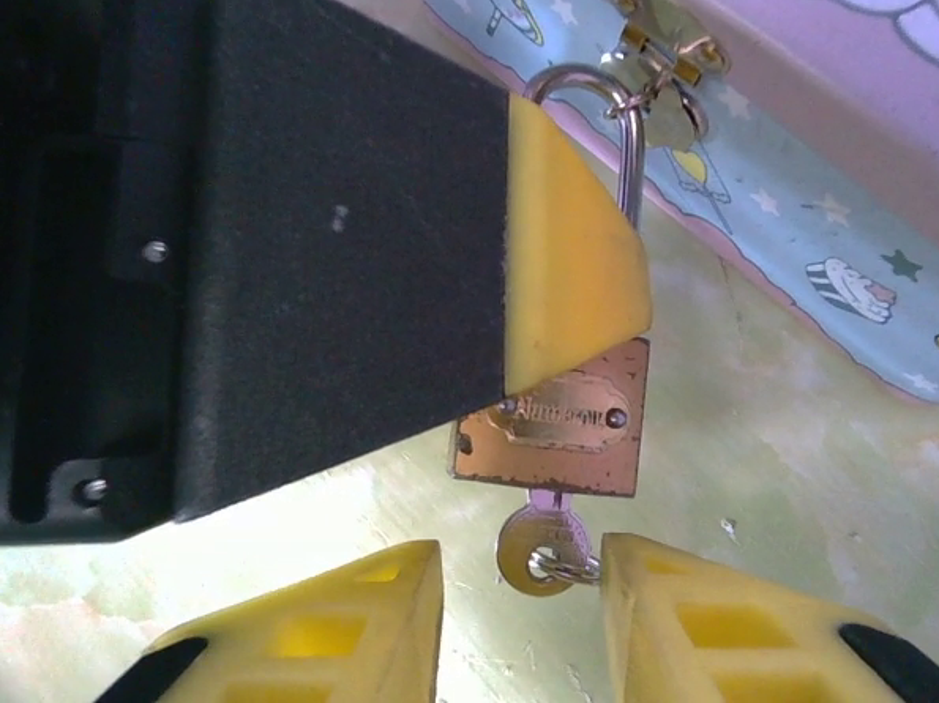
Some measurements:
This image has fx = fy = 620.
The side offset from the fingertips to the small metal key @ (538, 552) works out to 3 mm to the right.
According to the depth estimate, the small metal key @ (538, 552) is 95 mm from the camera.
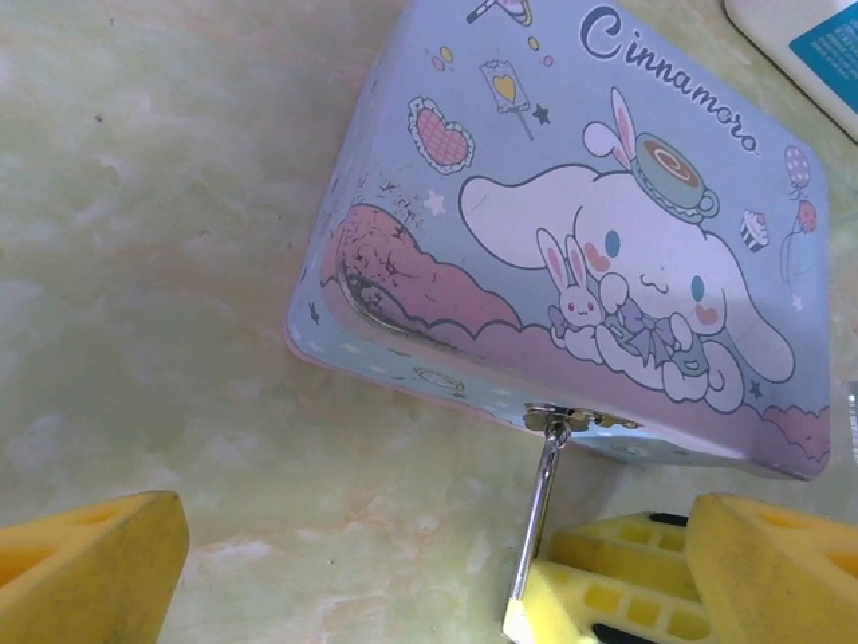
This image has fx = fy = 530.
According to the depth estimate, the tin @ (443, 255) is 121 mm from the camera.
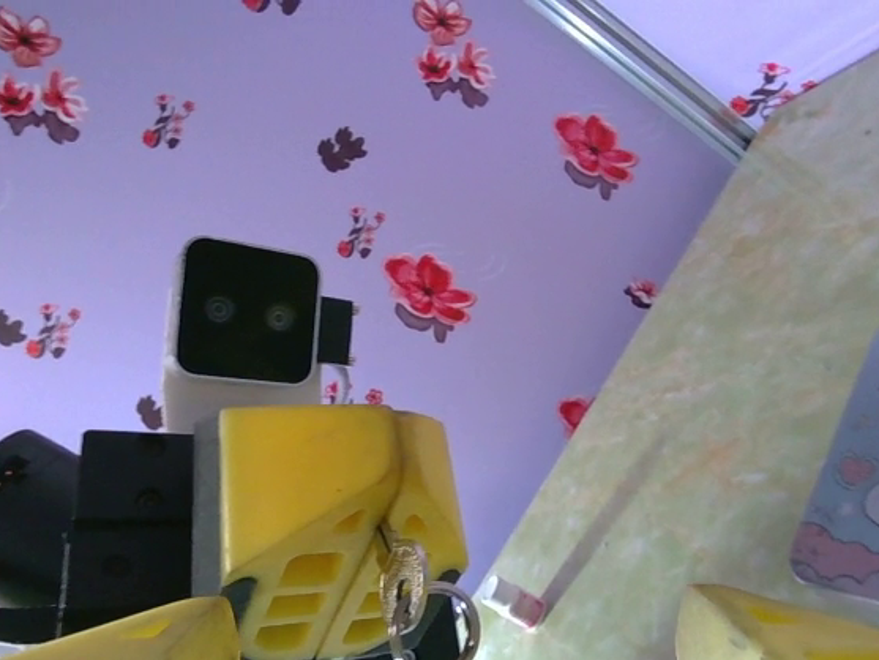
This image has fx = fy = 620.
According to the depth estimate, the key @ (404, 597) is 118 mm from the camera.
